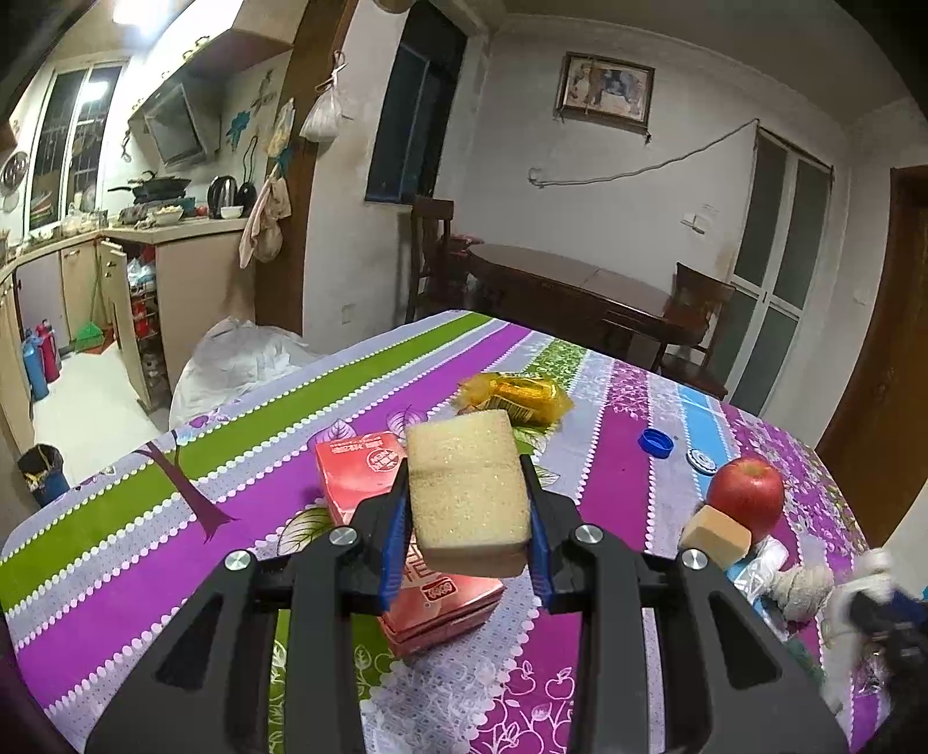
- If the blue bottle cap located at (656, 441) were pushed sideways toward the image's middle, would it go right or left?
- left
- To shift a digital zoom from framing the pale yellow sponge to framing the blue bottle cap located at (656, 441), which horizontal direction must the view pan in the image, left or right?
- right
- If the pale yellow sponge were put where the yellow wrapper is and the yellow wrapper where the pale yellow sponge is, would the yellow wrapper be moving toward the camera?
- yes
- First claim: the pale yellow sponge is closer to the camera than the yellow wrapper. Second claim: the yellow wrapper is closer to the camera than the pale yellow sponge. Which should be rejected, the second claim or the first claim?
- the second claim
